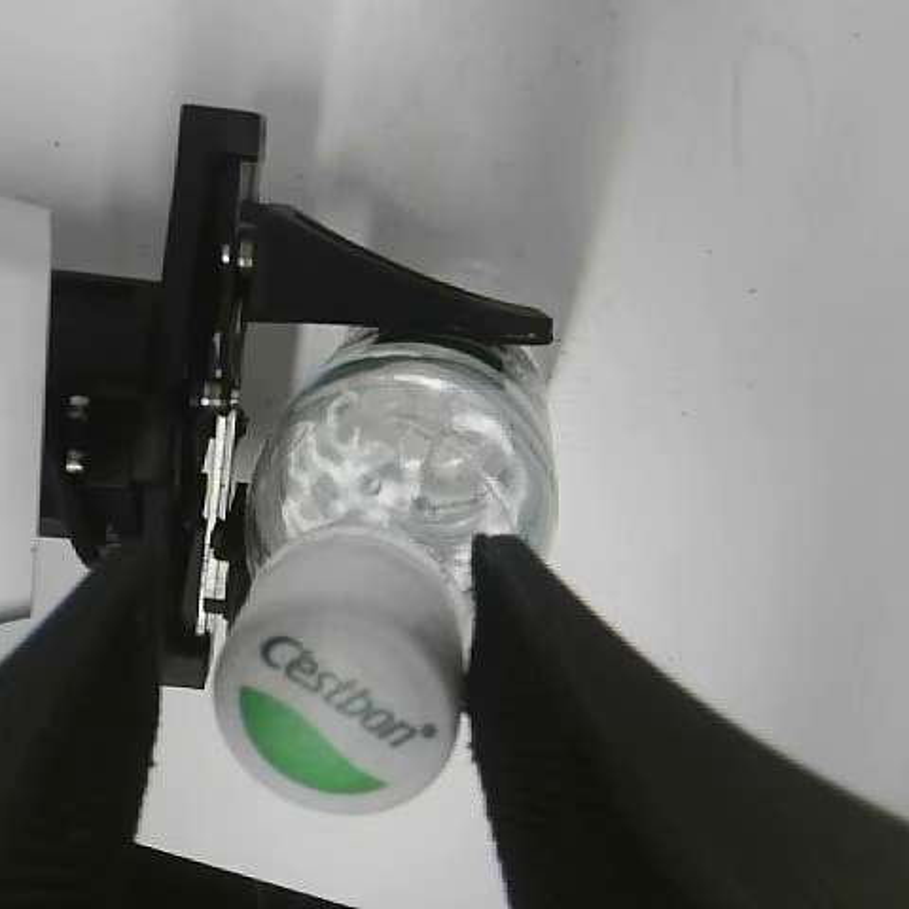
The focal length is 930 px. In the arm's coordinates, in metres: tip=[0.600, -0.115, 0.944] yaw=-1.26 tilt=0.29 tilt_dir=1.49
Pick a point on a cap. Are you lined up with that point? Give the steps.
Cap: pixel (334, 701)
Spot straight below the gripper: (313, 614)
Gap right in the image: about 0.006 m
Gap up in the image: about -0.003 m
Image right, in the arm's axes = (cos(yaw), sin(yaw)) = (cos(-1.26), sin(-1.26)) = (0.306, -0.952)
Image up, in the arm's axes = (-sin(yaw), cos(yaw)) = (0.952, 0.306)
Move = gap right * image right + gap up * image up = 0.006 * (0.306, -0.952) + (-0.003) * (0.952, 0.306) = (-0.001, -0.007) m
Goal = tip + move = (0.600, -0.115) + (-0.001, -0.007) = (0.599, -0.122) m
Distance to move = sqrt((-0.001)^2 + (-0.007)^2) = 0.007 m
Lined up (within 0.02 m)? 0.007 < 0.02, so yes
